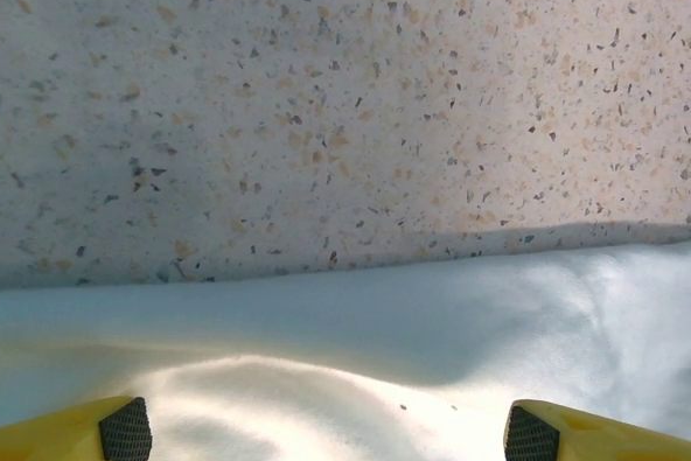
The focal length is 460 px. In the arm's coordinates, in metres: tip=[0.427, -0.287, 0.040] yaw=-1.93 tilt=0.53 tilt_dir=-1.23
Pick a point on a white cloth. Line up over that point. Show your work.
White cloth: pixel (332, 402)
Where the gripper would land: (286, 379)
Error right in the picture ≈ 0.013 m
Error up in the picture ≈ -0.009 m
Picture right, in the arm's axes = (cos(yaw), sin(yaw)) = (cos(-1.93), sin(-1.93)) = (-0.352, -0.936)
Picture up, in the arm's axes = (-sin(yaw), cos(yaw)) = (0.936, -0.352)
Move = error right × picture right + error up × picture up = 0.013 × (-0.352, -0.936) + (-0.009) × (0.936, -0.352) = (-0.013, -0.009) m
New position = tip + move = (0.427, -0.287) + (-0.013, -0.009) = (0.414, -0.296) m
Distance to move = √((-0.013)² + (-0.009)²) = 0.016 m
Lined up before the move (within 0.02 m)? 0.016 < 0.02, so yes
